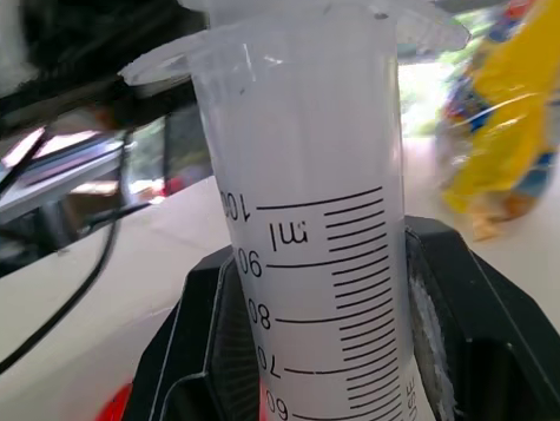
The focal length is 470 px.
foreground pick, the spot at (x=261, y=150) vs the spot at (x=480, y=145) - The spot at (x=261, y=150).
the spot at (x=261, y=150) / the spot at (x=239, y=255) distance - 2 cm.
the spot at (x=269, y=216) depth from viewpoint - 8 cm.
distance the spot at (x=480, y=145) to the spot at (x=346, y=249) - 35 cm.
